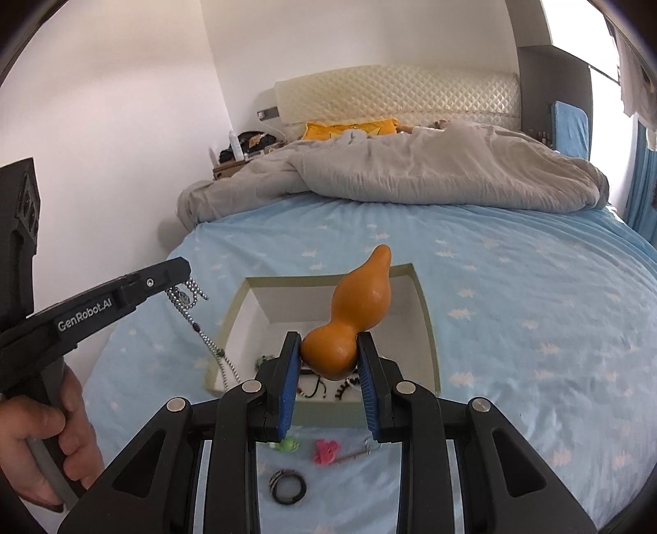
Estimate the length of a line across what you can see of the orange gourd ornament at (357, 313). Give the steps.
True size ≈ 2.6 cm
Edges: (332, 297), (376, 325)
Size in the image = sqrt((376 - 332)^2 + (325 - 297)^2) = 52 px
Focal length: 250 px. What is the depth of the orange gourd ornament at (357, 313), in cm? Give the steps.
Distance from the camera = focal length * true size / size in the image = 250 * 2.6 / 52 = 12.5 cm
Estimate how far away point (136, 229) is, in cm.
98.3
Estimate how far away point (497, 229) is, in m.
0.492
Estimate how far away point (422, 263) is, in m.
0.462
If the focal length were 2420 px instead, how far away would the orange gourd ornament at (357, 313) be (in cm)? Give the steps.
Distance from the camera = focal length * true size / size in the image = 2420 * 2.6 / 52 = 121.0 cm
